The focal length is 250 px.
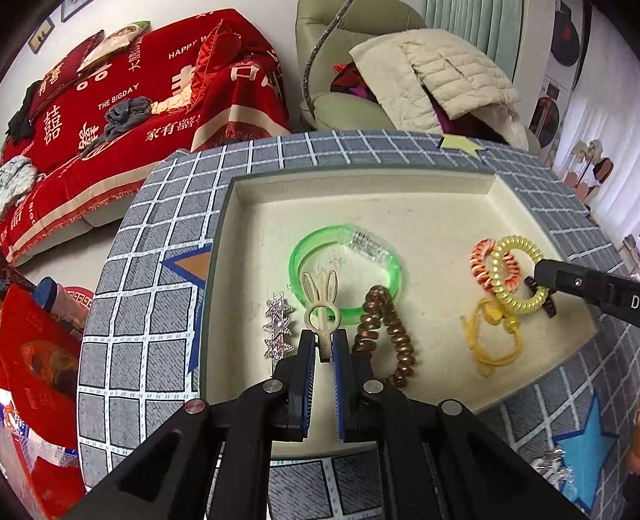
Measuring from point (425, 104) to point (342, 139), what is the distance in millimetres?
362

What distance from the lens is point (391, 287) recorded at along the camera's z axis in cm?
16.3

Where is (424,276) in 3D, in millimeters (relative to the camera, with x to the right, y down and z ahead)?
(79, 12, 178)

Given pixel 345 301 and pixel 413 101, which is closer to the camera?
pixel 345 301

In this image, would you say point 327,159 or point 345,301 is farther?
point 327,159

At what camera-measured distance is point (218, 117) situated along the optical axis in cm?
65.8

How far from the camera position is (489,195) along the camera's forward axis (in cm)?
24.9

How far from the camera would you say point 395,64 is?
51.8 centimetres

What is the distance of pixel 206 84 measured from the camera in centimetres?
70.1

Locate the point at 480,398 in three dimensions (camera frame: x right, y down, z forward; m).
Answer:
(0.102, 0.086, 0.118)

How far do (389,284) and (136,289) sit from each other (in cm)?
20.5

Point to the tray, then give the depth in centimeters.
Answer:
(224, 222), 17.8 centimeters

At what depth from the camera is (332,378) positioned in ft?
0.440

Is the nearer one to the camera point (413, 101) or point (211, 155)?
point (211, 155)

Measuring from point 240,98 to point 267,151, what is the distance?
0.511 meters

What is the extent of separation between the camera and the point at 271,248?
0.197m

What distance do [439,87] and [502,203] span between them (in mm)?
445

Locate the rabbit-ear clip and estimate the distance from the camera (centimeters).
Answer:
(320,300), 13.9 centimeters

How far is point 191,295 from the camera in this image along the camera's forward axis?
17.2cm
